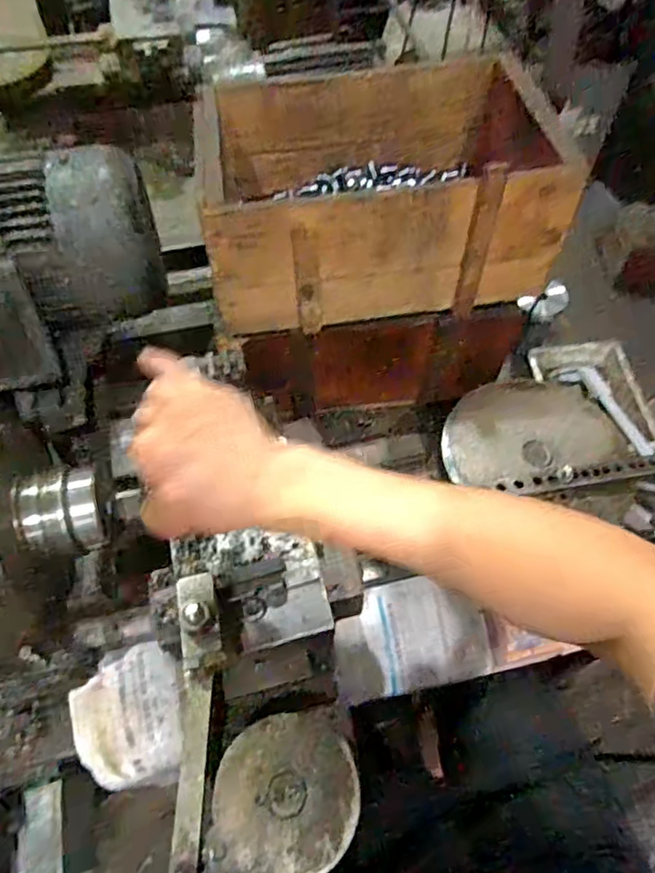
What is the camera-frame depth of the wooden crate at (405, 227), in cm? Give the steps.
Opposite edges: (201, 218), (589, 171)
Physical size parallel to the image plane ≈ 43.3 cm
Size in pixels = √((589 - 201)² + (218 - 171)²) = 391 px
Focal length ≈ 570 px
Depth = focal length · physical size / size in pixels = 570 · 43.3 / 391 = 63.1 cm
